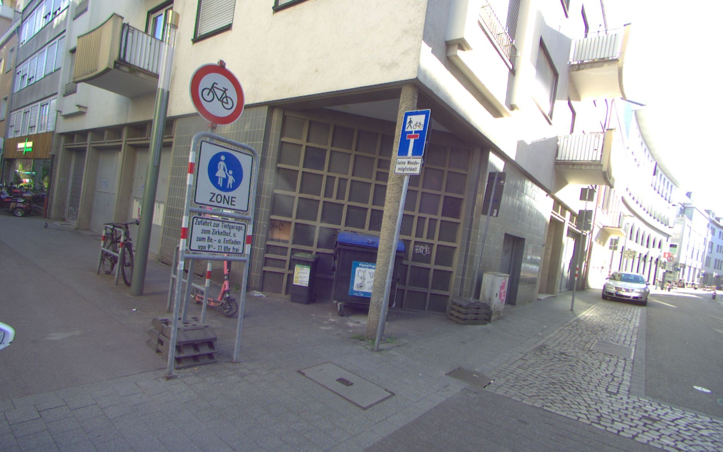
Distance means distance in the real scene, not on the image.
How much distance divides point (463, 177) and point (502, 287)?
2.49 metres

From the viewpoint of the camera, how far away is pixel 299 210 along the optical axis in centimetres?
756

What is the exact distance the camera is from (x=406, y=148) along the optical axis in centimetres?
506

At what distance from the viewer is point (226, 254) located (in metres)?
3.60

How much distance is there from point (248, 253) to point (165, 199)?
7.21 metres

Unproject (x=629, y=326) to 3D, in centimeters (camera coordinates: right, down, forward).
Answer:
(752, 243, 1047)

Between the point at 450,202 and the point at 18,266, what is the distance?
8539 millimetres

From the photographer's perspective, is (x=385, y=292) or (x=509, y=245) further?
(x=509, y=245)

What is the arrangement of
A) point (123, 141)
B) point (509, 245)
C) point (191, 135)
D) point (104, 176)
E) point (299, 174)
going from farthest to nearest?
point (104, 176) > point (123, 141) > point (509, 245) > point (191, 135) > point (299, 174)

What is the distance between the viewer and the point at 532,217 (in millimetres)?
10989

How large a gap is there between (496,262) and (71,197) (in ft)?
59.5

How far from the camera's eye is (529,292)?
11.8 metres

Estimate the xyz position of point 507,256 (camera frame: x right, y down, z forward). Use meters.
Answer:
(4.22, 0.57, 10.82)

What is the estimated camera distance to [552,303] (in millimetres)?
12969

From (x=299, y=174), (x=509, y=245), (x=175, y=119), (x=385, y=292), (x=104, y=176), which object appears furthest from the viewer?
(x=104, y=176)

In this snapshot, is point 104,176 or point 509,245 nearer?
point 509,245

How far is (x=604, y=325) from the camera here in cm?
998

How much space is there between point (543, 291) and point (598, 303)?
8.58ft

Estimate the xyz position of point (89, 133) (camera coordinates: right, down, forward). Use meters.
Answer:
(-10.46, -3.78, 14.18)

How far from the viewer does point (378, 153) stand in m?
7.62

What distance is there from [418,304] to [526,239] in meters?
4.82

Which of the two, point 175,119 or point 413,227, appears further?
point 175,119

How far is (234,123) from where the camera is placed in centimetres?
403
